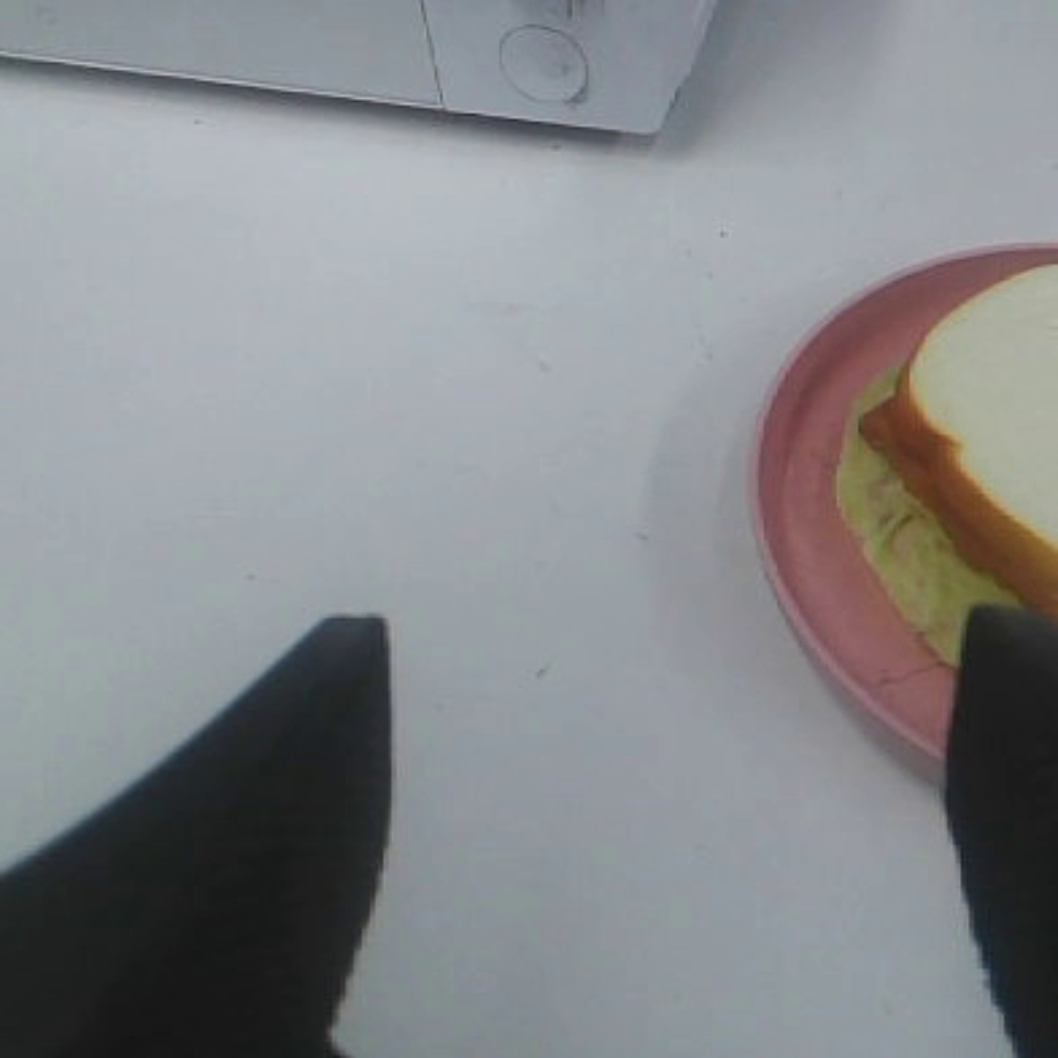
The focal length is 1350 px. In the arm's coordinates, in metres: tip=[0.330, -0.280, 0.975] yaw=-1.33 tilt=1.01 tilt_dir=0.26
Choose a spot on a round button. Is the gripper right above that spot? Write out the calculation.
Round button: at (546, 71)
Going straight down, the gripper lands: below the picture
Gap right in the picture ≈ -0.047 m
Gap up in the picture ≈ 0.361 m
Picture right, in the arm's axes = (cos(yaw), sin(yaw)) = (cos(-1.33), sin(-1.33)) = (0.238, -0.971)
Picture up, in the arm's axes = (-sin(yaw), cos(yaw)) = (0.971, 0.238)
Move = gap right * picture right + gap up * picture up = -0.047 * (0.238, -0.971) + 0.361 * (0.971, 0.238) = (0.339, 0.132) m
Goal = tip + move = (0.330, -0.280) + (0.339, 0.132) = (0.669, -0.148) m
Distance to move = sqrt(0.339^2 + 0.132^2) = 0.364 m
Lined up (within 0.02 m)? 0.364 >= 0.02, so no
